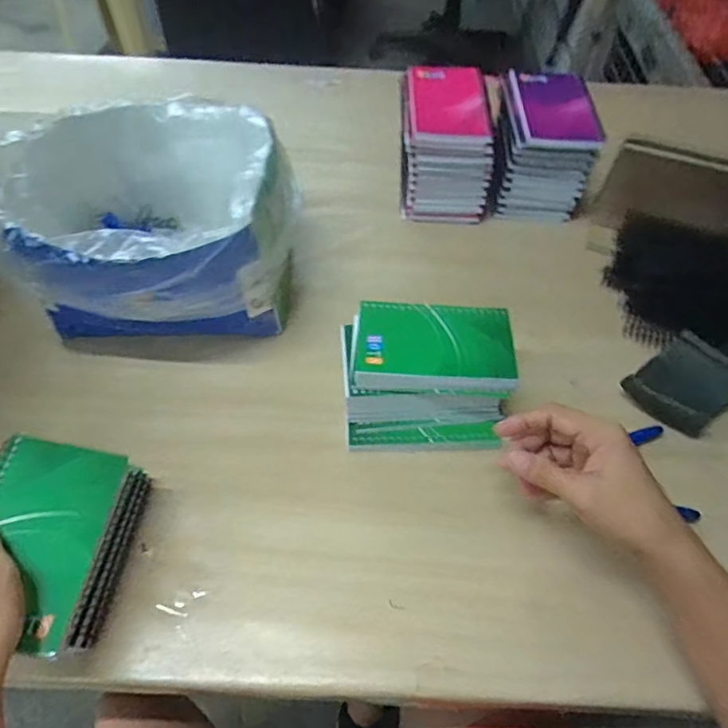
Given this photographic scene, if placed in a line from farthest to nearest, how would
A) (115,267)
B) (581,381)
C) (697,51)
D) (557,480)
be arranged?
(697,51)
(581,381)
(115,267)
(557,480)

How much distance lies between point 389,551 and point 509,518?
0.336 feet

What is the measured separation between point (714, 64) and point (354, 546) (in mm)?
1376

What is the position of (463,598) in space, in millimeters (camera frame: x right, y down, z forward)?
(76, 178, 425)

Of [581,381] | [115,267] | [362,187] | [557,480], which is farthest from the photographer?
[362,187]

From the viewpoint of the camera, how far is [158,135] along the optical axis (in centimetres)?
56.2

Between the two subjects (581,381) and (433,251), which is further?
(433,251)

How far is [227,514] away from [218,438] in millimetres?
69

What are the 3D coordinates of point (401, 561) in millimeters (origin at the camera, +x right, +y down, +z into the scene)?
(30, 155, 439)

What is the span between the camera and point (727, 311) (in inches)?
22.87

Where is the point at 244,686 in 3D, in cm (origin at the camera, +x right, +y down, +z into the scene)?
(-8.3, 22.3, 38.7)

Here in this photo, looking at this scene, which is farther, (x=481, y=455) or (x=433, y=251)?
(x=433, y=251)

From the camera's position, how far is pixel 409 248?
0.680 m

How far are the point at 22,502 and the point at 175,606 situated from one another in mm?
129

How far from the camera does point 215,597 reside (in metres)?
0.415

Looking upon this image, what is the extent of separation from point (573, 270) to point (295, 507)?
1.332 feet

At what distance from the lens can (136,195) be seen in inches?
24.02

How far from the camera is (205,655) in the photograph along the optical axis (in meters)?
0.388

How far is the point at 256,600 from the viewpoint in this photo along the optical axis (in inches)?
16.29

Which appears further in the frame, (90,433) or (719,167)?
(719,167)

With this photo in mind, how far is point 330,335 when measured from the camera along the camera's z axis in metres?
0.561

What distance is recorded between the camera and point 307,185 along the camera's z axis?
27.74 inches

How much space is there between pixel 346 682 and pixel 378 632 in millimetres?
39
